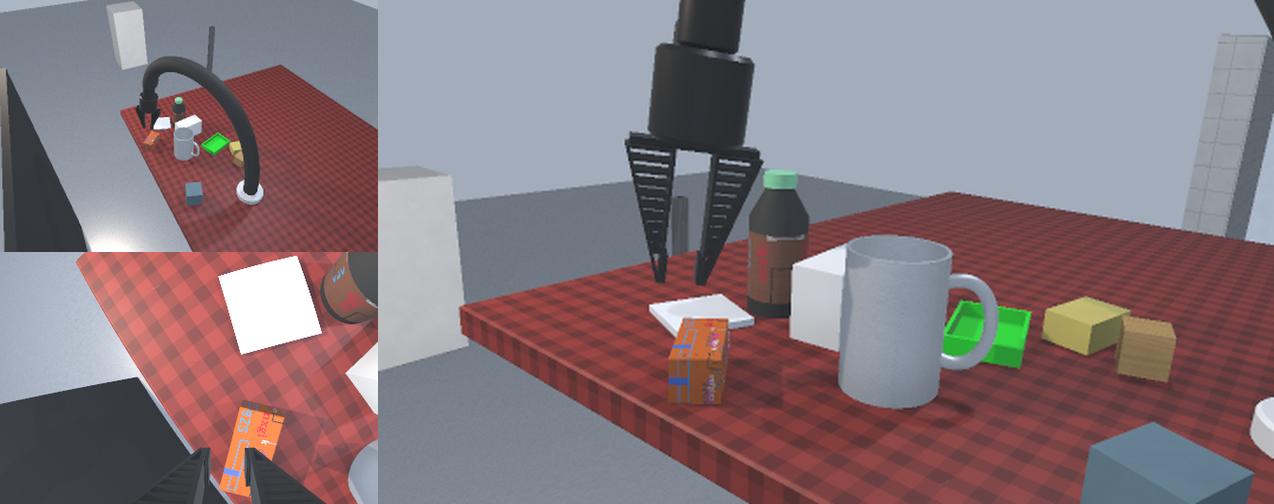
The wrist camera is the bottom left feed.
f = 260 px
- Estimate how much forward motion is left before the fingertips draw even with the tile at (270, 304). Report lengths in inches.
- About 2.6 inches along the axis.
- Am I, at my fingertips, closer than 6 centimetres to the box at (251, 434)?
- Yes.
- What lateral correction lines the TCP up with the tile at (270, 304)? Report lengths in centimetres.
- Approximately 3.6 centimetres to the right.
